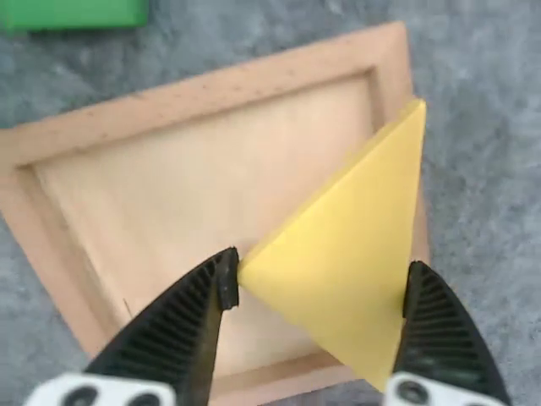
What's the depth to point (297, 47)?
0.135 m
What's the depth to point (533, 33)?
0.139 m
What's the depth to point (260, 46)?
0.135 m
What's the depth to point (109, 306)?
0.150 m
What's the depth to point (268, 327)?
0.173 m
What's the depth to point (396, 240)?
0.118 m
